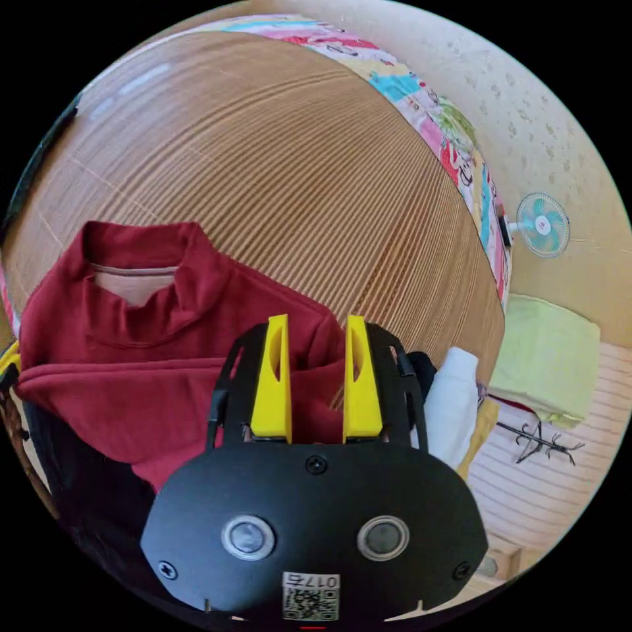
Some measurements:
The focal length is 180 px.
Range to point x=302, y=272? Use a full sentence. Measured from the camera, point x=302, y=272 is 9.4 inches away.
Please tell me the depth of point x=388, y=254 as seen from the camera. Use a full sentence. Point x=388, y=254 sits 12.0 inches from the camera.
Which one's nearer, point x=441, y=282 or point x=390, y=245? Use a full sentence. Of point x=441, y=282 and point x=390, y=245, the camera is closer to point x=390, y=245.
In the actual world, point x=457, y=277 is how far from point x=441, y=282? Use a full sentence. As the crow flies, point x=457, y=277 to point x=441, y=282 is 4.4 inches.
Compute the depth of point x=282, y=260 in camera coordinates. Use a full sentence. The depth at point x=282, y=260 is 8.9 inches.
